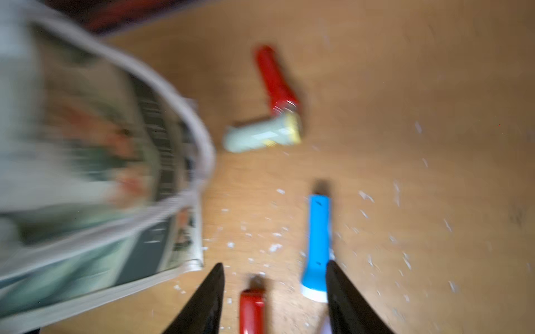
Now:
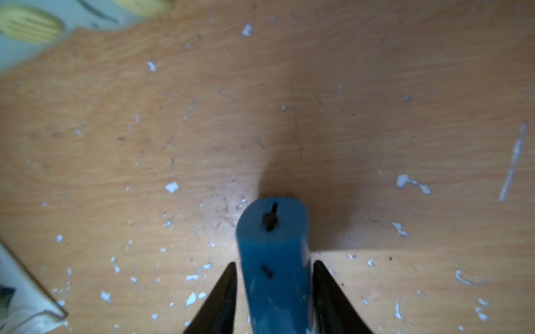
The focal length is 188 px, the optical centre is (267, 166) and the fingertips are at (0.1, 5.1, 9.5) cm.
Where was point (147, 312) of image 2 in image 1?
[248, 256]
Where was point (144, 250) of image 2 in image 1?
[259, 218]
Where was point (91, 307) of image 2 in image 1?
[219, 252]
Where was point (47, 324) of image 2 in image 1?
[195, 266]
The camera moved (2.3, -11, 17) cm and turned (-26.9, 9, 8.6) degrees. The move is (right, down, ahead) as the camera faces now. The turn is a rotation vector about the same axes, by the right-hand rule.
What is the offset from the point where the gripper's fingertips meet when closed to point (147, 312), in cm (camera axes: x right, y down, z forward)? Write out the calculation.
Same point in image 1: (248, 256)
Lens distortion: small
Without the rotation = (248, 256) rotated by (26.9, -9, -8.6) degrees = (227, 166)
Disparity in y = 166 - 312 = -146 px
Pixels from centre = 166 - 166 = 0 px
Depth = (focal length · move down - pixels from centre · move ahead) / disparity = (188 · (-11) - 0 · 17) / (-146) = (-2068 - 0) / (-146) = -2068 / (-146) = 14.2 cm
Right of the camera ≈ -9.1 cm
Down from the camera ≈ 10.3 cm
From the fingertips = (right, down, depth) - fingertips = (-9.1, 10.3, 14.2) - (0.1, 5.1, 9.5) = (-9.2, 5.2, 4.7) cm
Is that point where the fingertips would close? no
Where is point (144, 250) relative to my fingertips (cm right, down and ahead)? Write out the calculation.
Same point in image 1: (259, 218)
Lens distortion: small
Without the rotation = (259, 218) rotated by (26.9, -9, -8.6) degrees = (230, 131)
Disparity in y = 131 - 250 = -119 px
Pixels from centre = 131 - 166 = -35 px
Depth = (focal length · move down - pixels from centre · move ahead) / disparity = (188 · (-11) - (-35) · 17) / (-119) = (-2068 - (-595)) / (-119) = -1473 / (-119) = 12.4 cm
Right of the camera ≈ -8.1 cm
Down from the camera ≈ 5.2 cm
From the fingertips = (right, down, depth) - fingertips = (-8.1, 5.2, 12.4) - (0.1, 5.1, 9.5) = (-8.2, 0.1, 2.9) cm
Is that point where the fingertips would close? no
